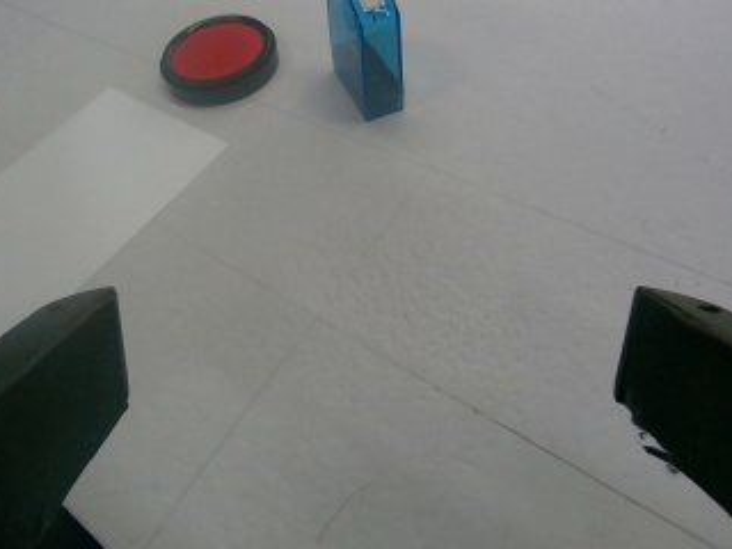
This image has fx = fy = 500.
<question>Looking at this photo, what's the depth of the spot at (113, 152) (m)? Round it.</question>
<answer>Maybe 0.26m.</answer>
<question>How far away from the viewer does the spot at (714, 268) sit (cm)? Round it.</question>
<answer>Its depth is about 20cm.</answer>
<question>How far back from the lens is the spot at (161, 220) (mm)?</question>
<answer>The spot at (161, 220) sits about 233mm away.</answer>
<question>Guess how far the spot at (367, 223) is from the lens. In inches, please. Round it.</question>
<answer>Around 9in.</answer>
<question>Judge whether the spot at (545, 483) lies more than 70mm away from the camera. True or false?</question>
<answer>true</answer>
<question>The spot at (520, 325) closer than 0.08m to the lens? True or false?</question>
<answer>false</answer>
